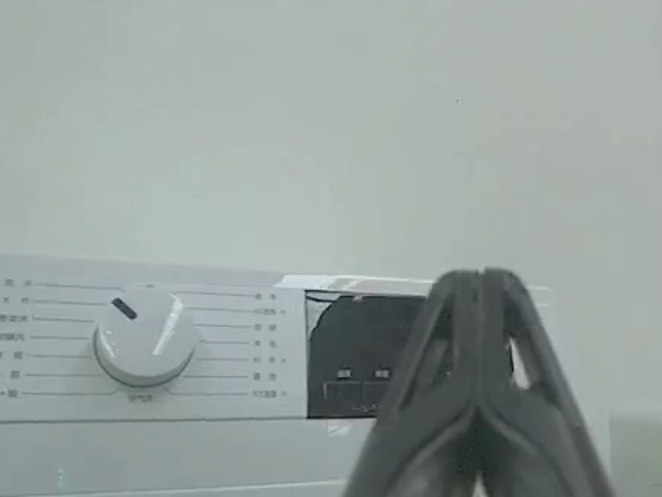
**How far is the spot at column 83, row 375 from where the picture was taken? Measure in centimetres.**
Approx. 46.0 cm.

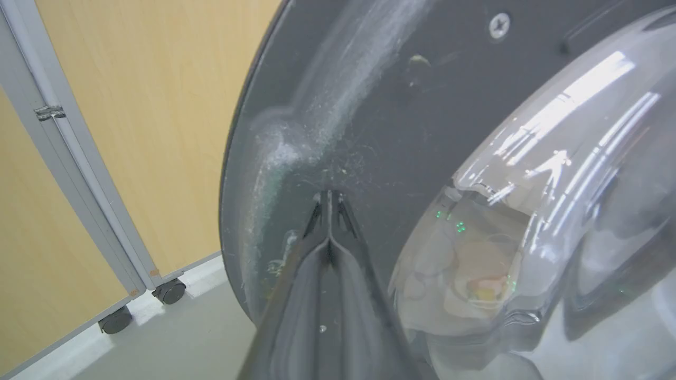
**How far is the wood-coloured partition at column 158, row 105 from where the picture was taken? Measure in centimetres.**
Approx. 49.4 cm.

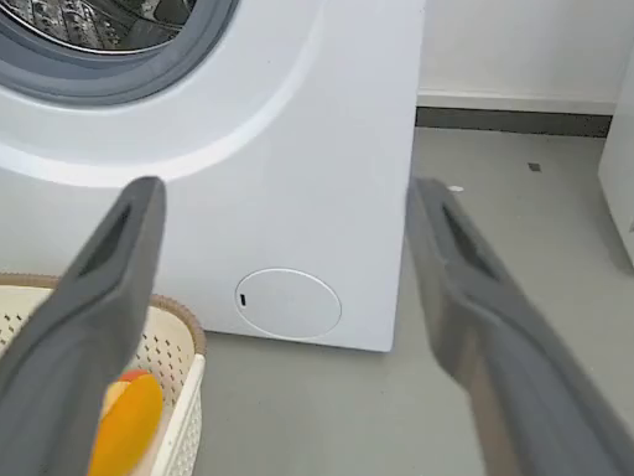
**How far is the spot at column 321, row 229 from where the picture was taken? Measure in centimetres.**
Approx. 58.1 cm.

